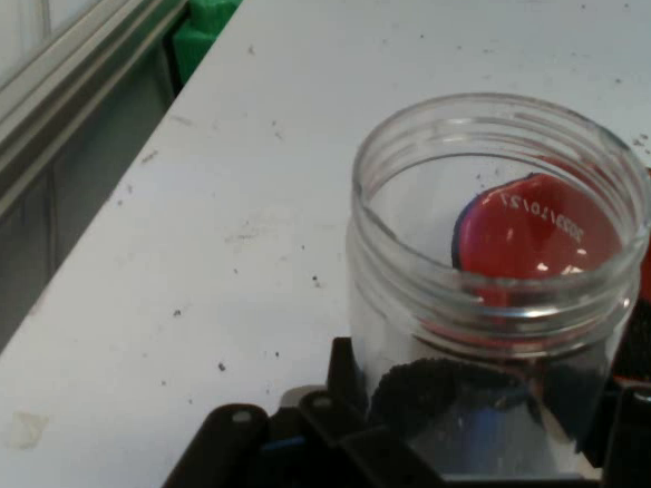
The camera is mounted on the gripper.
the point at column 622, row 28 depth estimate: 62.2 centimeters
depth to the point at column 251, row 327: 37.3 centimeters
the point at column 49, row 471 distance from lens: 31.4 centimeters
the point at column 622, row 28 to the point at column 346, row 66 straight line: 25.7 centimeters
